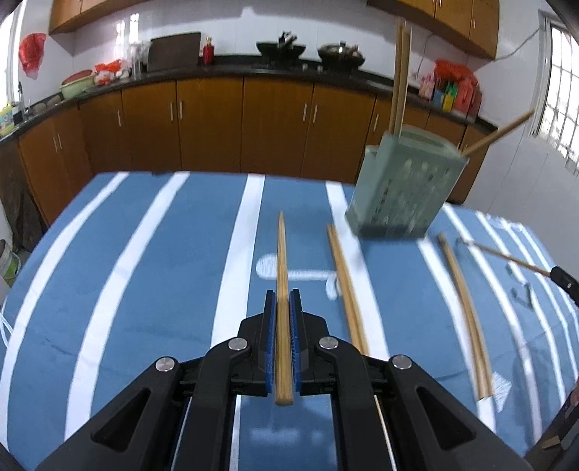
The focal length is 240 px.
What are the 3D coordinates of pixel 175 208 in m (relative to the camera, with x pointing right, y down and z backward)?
(-0.162, -0.039, -0.308)

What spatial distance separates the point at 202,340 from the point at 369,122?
1466mm

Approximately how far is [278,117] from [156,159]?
0.824 m

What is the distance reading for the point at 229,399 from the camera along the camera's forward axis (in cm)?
5.2

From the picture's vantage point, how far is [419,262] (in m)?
0.292

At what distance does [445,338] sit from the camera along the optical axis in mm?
204

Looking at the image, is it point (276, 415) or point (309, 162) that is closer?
point (276, 415)

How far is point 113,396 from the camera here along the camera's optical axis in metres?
0.118

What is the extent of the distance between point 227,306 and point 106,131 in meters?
1.614

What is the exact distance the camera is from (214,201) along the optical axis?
12.94 inches

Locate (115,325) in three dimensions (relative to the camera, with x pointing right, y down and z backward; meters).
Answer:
(-0.166, 0.086, -0.168)

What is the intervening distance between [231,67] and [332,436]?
162.7 cm

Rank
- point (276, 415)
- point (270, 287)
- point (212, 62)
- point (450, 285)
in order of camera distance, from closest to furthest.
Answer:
point (276, 415) < point (270, 287) < point (450, 285) < point (212, 62)

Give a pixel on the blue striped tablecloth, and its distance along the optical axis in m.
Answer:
(150, 280), 0.215 m

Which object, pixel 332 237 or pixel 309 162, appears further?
pixel 309 162

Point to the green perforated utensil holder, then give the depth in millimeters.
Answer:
(402, 188), 261 millimeters

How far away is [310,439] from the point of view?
12.9cm

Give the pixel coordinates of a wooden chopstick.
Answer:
(282, 265)

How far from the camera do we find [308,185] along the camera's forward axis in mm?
391

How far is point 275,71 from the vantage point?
1.054 metres
